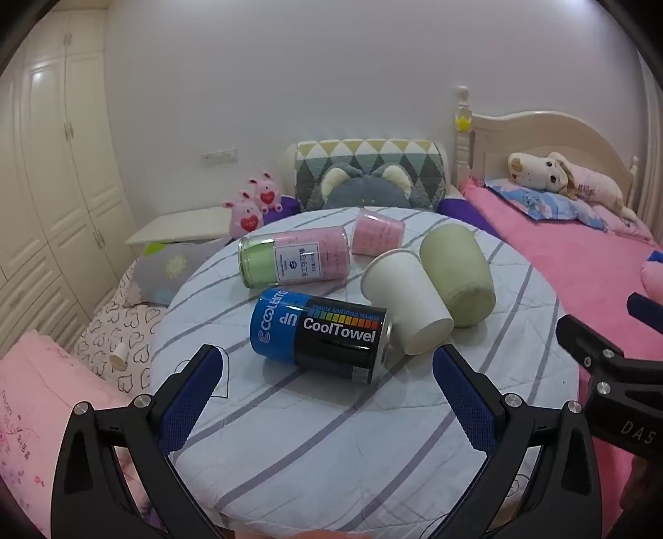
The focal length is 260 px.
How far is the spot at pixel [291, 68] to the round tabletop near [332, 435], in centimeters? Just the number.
135.0
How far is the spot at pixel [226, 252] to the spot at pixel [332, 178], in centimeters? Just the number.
68.5
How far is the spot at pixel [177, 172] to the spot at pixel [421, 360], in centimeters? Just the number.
167.0
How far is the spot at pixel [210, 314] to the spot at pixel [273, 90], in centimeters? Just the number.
119.4
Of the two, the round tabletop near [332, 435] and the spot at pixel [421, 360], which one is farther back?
spot at pixel [421, 360]
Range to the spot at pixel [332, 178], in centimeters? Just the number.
97.9
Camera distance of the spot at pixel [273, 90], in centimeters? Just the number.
100.9
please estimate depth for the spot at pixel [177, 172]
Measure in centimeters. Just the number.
133.0
